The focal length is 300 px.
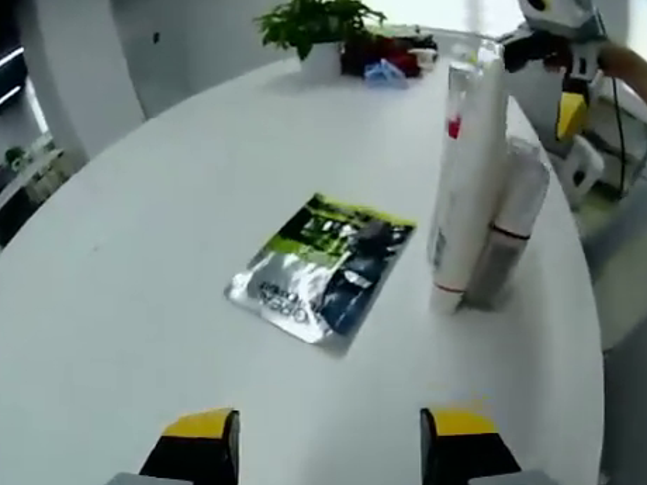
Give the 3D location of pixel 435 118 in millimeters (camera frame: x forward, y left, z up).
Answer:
(523, -216, 249)

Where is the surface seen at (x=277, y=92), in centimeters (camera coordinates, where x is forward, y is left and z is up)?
(79.2, 13.0, 44.7)

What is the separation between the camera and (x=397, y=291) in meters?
0.235

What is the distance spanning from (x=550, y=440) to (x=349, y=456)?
14.5 cm

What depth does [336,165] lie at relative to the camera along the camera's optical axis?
0.397 meters

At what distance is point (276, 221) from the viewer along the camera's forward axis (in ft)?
1.048

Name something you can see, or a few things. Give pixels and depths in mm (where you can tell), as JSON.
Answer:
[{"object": "shorter grey tube", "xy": [514, 225], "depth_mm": 151}, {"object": "potted plant", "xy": [317, 16]}, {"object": "white round table", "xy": [123, 304], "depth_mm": 256}]

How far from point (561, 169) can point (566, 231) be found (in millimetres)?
1215

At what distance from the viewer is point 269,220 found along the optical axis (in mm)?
322

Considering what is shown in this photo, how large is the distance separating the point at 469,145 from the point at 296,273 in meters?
0.178

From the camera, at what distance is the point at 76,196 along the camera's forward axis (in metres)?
0.520

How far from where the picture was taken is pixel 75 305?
0.864ft

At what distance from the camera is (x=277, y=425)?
165 mm

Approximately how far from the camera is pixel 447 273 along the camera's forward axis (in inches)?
7.15

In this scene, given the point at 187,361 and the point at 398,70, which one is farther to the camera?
the point at 398,70

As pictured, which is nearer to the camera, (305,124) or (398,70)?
(305,124)

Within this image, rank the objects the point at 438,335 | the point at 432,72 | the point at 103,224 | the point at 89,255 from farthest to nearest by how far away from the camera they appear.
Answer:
the point at 432,72
the point at 103,224
the point at 89,255
the point at 438,335

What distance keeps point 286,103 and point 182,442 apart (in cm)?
72.8
